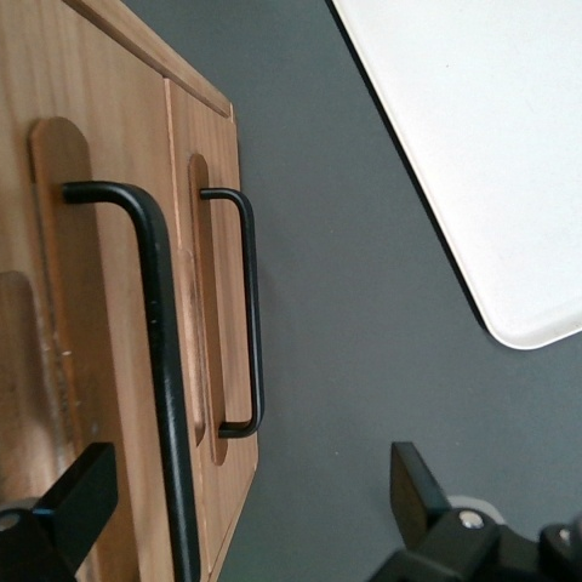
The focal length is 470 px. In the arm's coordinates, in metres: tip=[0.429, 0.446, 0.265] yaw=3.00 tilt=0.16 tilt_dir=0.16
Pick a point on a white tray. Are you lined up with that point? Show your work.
White tray: pixel (520, 103)
Where the gripper would land: (314, 294)
Gap right in the picture ≈ 0.171 m
Gap up in the picture ≈ 0.160 m
Picture right, in the arm's axes = (cos(yaw), sin(yaw)) = (cos(3.00), sin(3.00)) = (-0.990, 0.141)
Picture up, in the arm's axes = (-sin(yaw), cos(yaw)) = (-0.141, -0.990)
Move = gap right × picture right + gap up × picture up = 0.171 × (-0.990, 0.141) + 0.160 × (-0.141, -0.990) = (-0.192, -0.134) m
Goal = tip + move = (0.429, 0.446) + (-0.192, -0.134) = (0.237, 0.312) m
Distance to move = √((-0.192)² + (-0.134)²) = 0.234 m
Lined up (within 0.02 m)? 0.234 ≥ 0.02, so no
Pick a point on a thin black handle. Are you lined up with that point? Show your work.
Thin black handle: pixel (132, 199)
Where the gripper would land: (314, 294)
Gap right in the picture ≈ -0.036 m
Gap up in the picture ≈ 0.084 m
Picture right, in the arm's axes = (cos(yaw), sin(yaw)) = (cos(3.00), sin(3.00)) = (-0.990, 0.141)
Picture up, in the arm's axes = (-sin(yaw), cos(yaw)) = (-0.141, -0.990)
Move = gap right × picture right + gap up × picture up = -0.036 × (-0.990, 0.141) + 0.084 × (-0.141, -0.990) = (0.024, -0.088) m
Goal = tip + move = (0.429, 0.446) + (0.024, -0.088) = (0.453, 0.358) m
Distance to move = √(0.024² + (-0.088)²) = 0.091 m
Lined up (within 0.02 m)? 0.091 ≥ 0.02, so no
